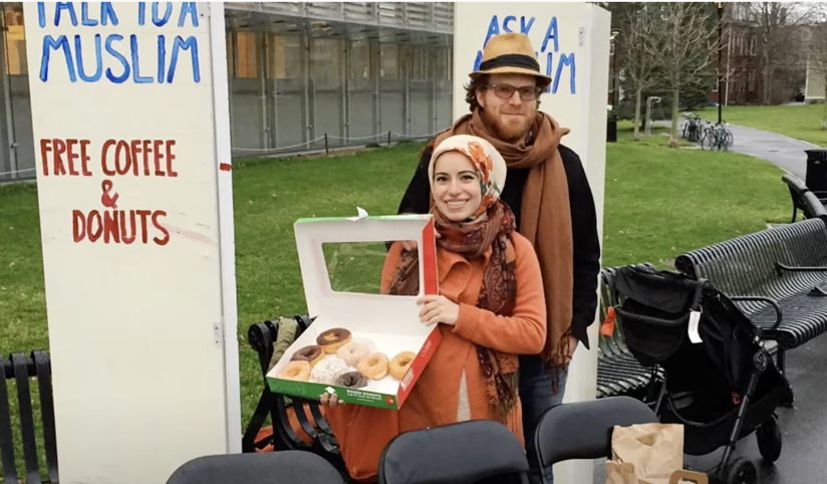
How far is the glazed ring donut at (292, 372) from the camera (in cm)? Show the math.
Endpoints: (279, 371), (310, 374)
True size ≈ 9.2 cm
Size in pixels = √((310 − 279)² + (374 − 371)²) = 31 px
Focal length ≈ 790 px
Distance from the camera = focal length × true size ÷ size in pixels = 790 × 9.2 ÷ 31 = 234.5 cm
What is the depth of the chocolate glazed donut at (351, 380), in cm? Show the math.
Endpoints: (336, 378), (367, 383)
True size ≈ 9.0 cm
Size in pixels = √((367 − 336)² + (383 − 378)²) = 31 px
Distance from the camera = focal length × true size ÷ size in pixels = 790 × 9.0 ÷ 31 = 229.4 cm
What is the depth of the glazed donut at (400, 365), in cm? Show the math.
Endpoints: (411, 351), (395, 379)
True size ≈ 9.4 cm
Size in pixels = √((411 − 395)² + (379 − 351)²) = 32 px
Distance from the camera = focal length × true size ÷ size in pixels = 790 × 9.4 ÷ 32 = 232.1 cm
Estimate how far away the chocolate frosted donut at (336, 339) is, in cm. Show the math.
Endpoints: (324, 353), (350, 331)
True size ≈ 10.3 cm
Size in pixels = √((350 − 324)² + (353 − 331)²) = 34 px
Distance from the camera = focal length × true size ÷ size in pixels = 790 × 10.3 ÷ 34 = 239.3 cm
